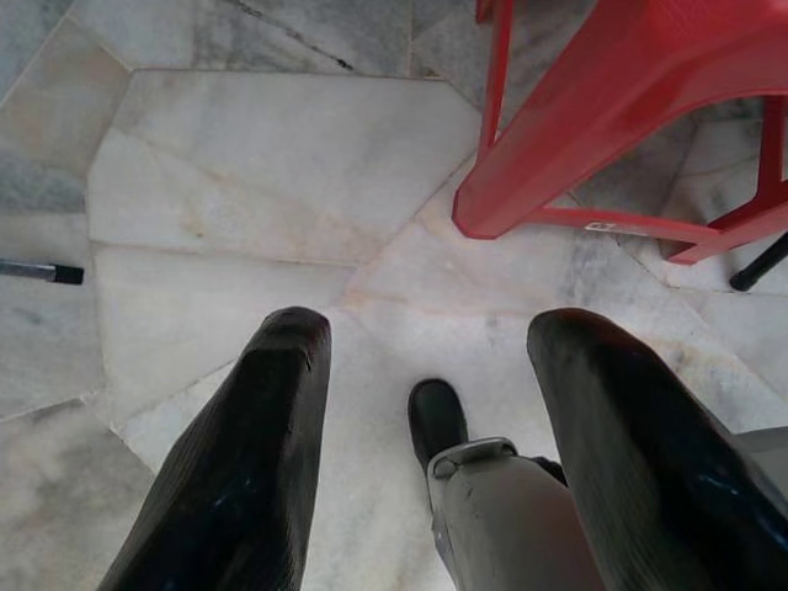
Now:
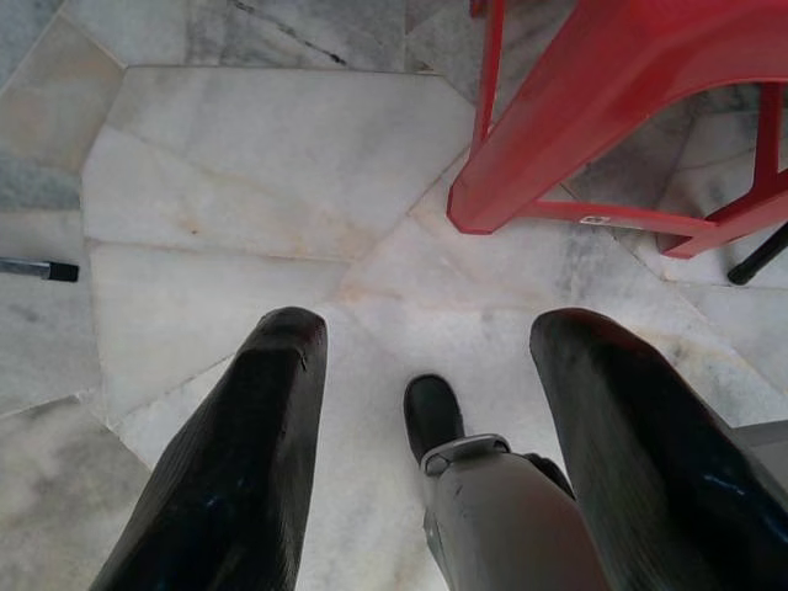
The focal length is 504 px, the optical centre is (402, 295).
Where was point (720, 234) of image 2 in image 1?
[723, 241]
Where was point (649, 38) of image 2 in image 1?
[664, 52]
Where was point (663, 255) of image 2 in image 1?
[665, 261]
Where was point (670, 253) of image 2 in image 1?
[673, 259]
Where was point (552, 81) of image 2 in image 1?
[563, 91]
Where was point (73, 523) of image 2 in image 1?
[76, 526]
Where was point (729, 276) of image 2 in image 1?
[731, 282]
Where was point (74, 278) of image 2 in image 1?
[79, 281]
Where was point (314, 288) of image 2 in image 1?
[319, 292]
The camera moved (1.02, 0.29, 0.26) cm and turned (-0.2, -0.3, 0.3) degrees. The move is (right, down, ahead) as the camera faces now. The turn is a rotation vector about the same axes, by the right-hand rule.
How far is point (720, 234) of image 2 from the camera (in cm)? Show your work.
Match in image 1: (723, 241)
Lens distortion: small
With the camera's turn undone = (723, 241) rotated by (0.2, 0.3, -0.3) degrees = (727, 237)
Shift in x = 727 − 720 = 7 px, too small to triangulate
Depth by eye ≈ 55.2 cm
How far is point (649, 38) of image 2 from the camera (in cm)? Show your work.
Match in image 1: (664, 52)
Lens distortion: small
With the camera's turn undone = (664, 52) rotated by (0.2, 0.3, -0.3) degrees = (667, 48)
Shift in x = 667 − 649 = 18 px
Pixels from centre = 667 − 402 = 265 px
Depth = (focal length × move right − pixels from centre × move ahead) ÷ shift = (504 × 1.02 − 265 × 0.26) ÷ 18 = (514.08 − 68.9) ÷ 18 = 445.18 ÷ 18 = 24.7 cm
